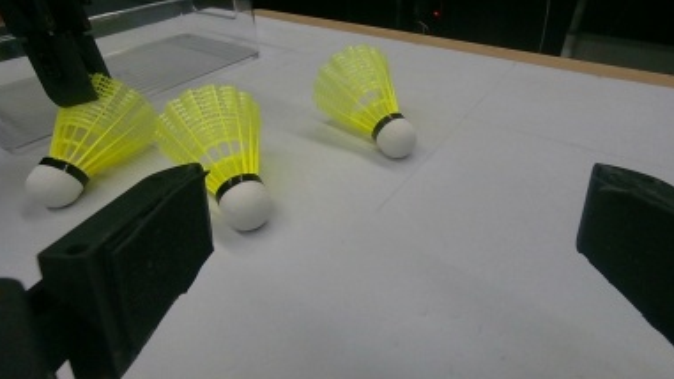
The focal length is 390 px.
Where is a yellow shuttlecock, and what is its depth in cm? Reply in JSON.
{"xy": [352, 87], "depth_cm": 26.3}
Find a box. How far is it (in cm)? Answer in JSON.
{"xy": [174, 25], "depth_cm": 34.8}
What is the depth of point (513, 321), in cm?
16.2
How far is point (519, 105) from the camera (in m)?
0.327
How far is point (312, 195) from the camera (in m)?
0.232
